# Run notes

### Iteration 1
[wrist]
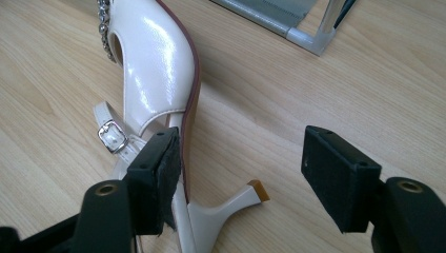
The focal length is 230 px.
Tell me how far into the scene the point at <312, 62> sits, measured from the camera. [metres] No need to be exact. about 0.21 m
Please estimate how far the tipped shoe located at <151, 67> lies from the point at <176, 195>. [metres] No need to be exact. about 0.07 m
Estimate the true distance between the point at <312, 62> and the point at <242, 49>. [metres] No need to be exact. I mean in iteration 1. about 0.07 m
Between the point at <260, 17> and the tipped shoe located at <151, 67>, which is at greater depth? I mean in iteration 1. the point at <260, 17>

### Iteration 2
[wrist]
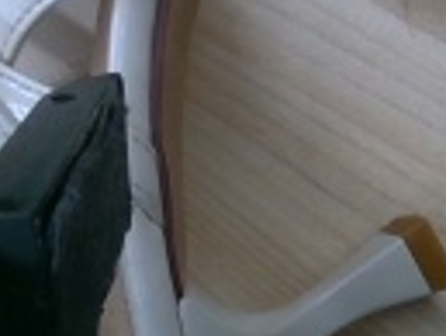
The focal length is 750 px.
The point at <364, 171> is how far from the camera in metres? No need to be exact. about 0.17 m
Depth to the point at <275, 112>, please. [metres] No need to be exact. about 0.18 m
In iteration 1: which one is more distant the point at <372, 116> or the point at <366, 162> the point at <372, 116>

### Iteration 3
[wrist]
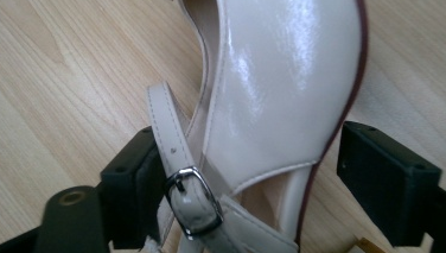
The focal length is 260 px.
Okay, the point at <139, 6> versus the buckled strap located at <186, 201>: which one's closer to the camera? the buckled strap located at <186, 201>
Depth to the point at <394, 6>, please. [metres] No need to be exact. about 0.14 m

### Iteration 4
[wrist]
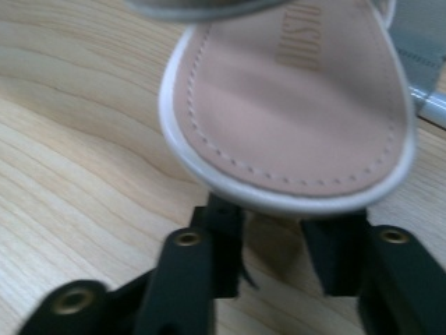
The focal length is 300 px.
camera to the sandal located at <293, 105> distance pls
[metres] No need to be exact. about 0.08 m
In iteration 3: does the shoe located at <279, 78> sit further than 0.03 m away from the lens yes

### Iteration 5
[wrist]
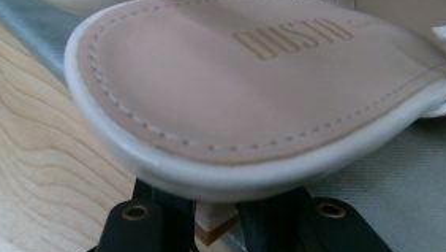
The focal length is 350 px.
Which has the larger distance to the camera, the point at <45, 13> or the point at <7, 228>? the point at <45, 13>
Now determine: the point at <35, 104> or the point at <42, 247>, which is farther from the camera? the point at <35, 104>
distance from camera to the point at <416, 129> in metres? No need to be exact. about 0.15 m
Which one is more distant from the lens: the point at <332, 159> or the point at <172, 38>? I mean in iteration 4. the point at <172, 38>
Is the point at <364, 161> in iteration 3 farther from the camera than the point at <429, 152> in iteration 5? no
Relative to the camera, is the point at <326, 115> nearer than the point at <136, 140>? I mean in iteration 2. no
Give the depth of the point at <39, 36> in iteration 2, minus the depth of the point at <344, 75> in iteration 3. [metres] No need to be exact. 0.05 m
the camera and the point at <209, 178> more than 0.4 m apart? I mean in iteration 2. no
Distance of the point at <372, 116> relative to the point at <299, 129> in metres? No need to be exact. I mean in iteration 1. about 0.06 m
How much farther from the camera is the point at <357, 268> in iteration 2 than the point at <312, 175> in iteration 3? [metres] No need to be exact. 0.07 m
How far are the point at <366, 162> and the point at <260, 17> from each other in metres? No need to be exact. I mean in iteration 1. about 0.19 m
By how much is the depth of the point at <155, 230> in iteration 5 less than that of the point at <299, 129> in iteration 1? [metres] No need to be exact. 0.13 m
